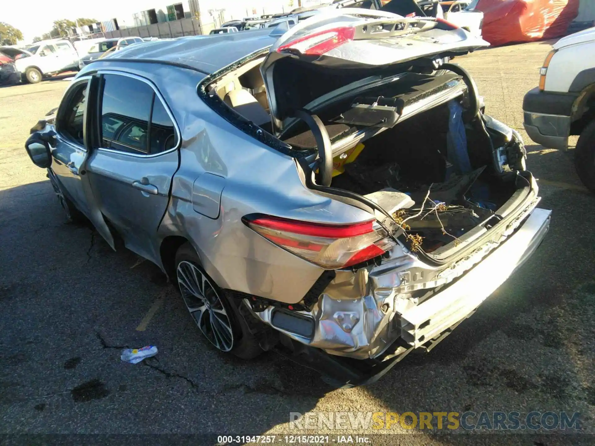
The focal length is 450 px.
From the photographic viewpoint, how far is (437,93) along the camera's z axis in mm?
2684

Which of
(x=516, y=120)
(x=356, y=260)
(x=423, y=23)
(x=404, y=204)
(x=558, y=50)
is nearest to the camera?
(x=356, y=260)

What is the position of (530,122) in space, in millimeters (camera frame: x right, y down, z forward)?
(2383, -1029, 4586)

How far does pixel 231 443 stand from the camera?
7.70ft

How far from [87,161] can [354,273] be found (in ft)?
8.23

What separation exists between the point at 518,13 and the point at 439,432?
1667cm

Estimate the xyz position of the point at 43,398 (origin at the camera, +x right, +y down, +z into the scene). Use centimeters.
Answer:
(-158, 109, 278)

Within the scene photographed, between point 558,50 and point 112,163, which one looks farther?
point 558,50

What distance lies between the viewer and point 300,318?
2.14m

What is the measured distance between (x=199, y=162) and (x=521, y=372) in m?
2.16

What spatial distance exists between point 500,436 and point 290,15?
34.8 ft

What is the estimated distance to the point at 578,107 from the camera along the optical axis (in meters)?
4.27

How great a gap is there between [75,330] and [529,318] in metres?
3.23

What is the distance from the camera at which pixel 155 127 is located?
278cm

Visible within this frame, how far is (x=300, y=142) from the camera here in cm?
228

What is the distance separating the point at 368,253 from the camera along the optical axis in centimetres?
194

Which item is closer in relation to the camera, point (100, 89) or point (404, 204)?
point (404, 204)

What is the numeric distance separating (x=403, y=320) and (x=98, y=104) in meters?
2.78

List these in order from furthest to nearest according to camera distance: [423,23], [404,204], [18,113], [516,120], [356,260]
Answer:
[18,113] > [516,120] > [423,23] > [404,204] > [356,260]

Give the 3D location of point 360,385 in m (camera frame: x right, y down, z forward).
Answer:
(0.29, 0.75, 2.07)

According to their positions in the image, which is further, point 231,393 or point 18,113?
point 18,113

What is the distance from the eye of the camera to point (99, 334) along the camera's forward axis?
10.8 feet

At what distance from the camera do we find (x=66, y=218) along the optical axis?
5426 millimetres
